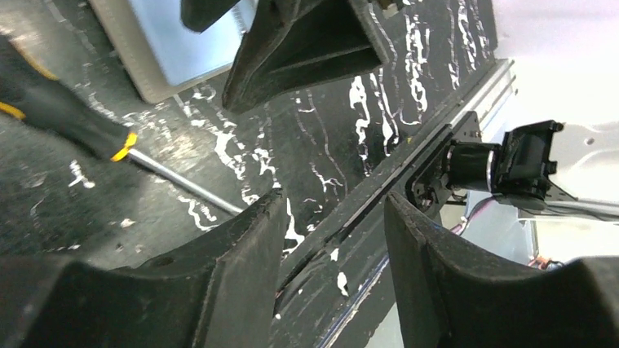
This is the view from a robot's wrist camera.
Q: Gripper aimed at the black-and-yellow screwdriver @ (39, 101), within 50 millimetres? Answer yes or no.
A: no
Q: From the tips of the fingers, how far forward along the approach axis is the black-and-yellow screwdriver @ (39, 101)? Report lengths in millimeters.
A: about 30 millimetres
